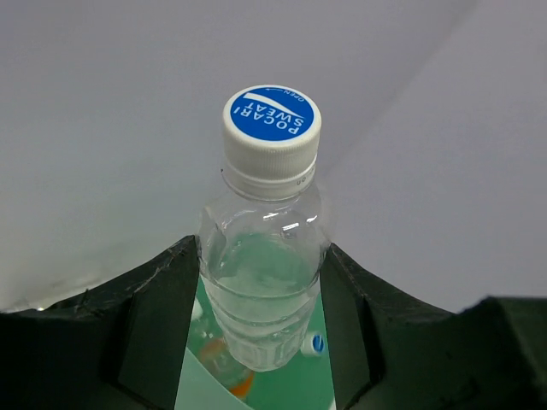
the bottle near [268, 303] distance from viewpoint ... 14.3 cm
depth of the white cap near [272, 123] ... 9.5 cm
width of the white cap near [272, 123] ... 2.7 cm
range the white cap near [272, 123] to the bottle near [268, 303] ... 8.0 cm
